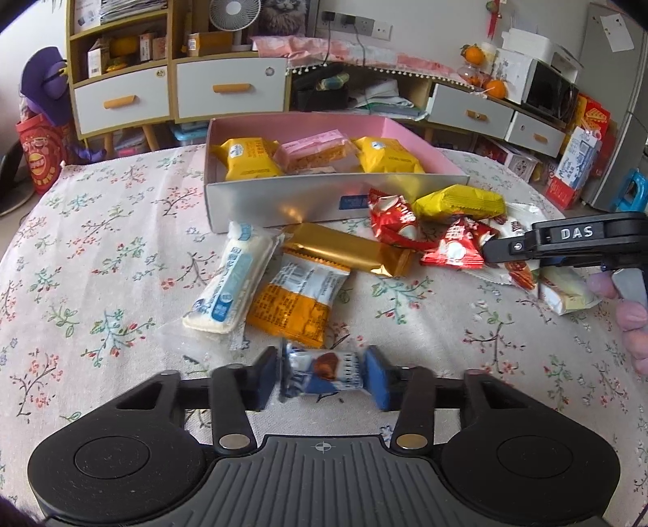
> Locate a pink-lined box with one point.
(284, 203)
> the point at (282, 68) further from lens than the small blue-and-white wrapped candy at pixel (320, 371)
yes
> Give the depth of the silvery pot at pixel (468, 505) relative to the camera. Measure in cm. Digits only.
not visible
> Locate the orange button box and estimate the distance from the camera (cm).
not found
